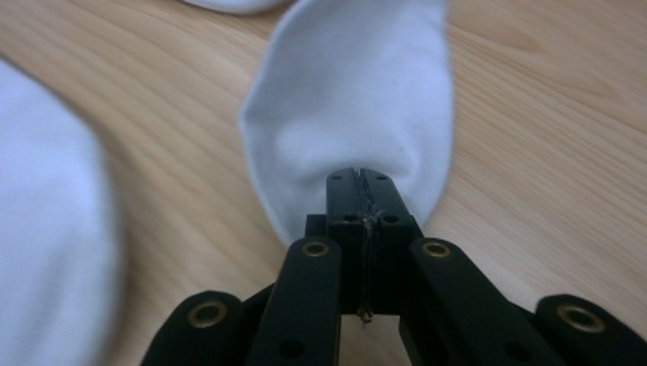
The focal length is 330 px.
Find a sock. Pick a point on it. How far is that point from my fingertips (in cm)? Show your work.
Where the fingertips would meet: at (349, 202), depth ~ 11.2 cm
Sock: at (347, 105), depth ~ 11.3 cm
Ahead = object depth - fingertip depth = 11.3 - 11.2 = 0.1 cm
Right of the fingertips ~ -0.1 cm
Down from the fingertips ~ -3.3 cm
Distance = sqrt(ahead**2 + right**2 + down**2) = sqrt(0.1**2 + (-0.1)**2 + (-3.3)**2) = 3.3 cm
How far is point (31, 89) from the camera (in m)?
0.119
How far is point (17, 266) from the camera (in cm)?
10.1
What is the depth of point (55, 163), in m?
0.110
